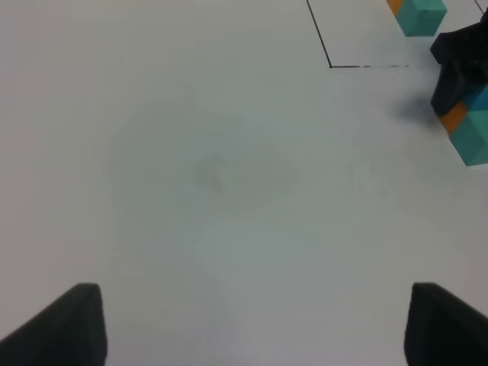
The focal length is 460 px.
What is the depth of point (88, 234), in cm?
37.8
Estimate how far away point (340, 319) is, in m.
0.363
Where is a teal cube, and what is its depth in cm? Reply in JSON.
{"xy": [420, 16], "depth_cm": 54.9}
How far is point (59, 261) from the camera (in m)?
0.363
